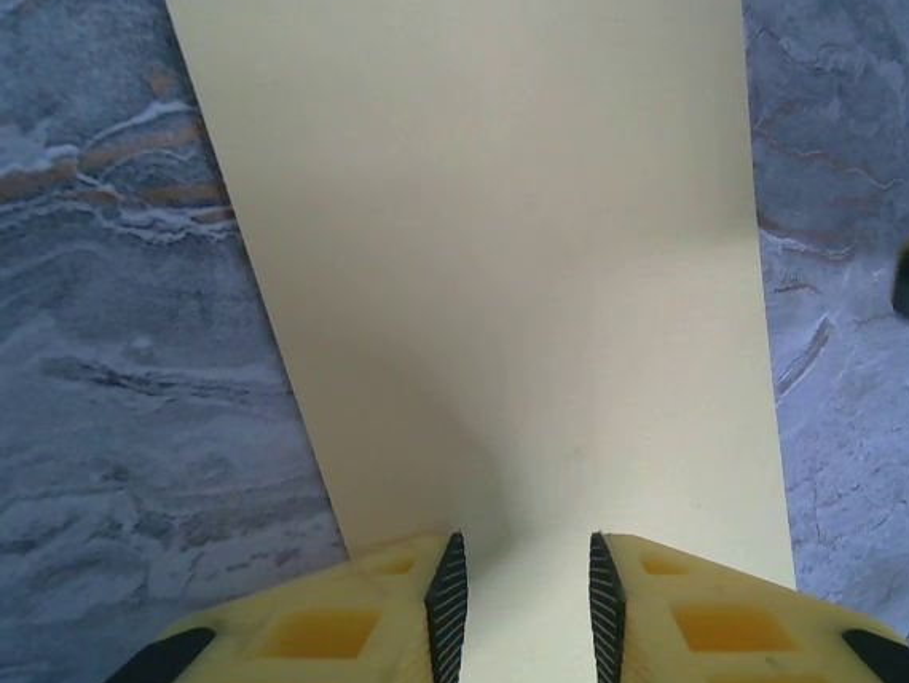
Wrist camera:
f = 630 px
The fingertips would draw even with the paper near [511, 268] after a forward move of 2.2 cm.
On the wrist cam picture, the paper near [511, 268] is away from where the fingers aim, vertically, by 3.9 cm up.
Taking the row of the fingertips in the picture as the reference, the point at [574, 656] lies below it.
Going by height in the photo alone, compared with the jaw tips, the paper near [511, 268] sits higher.
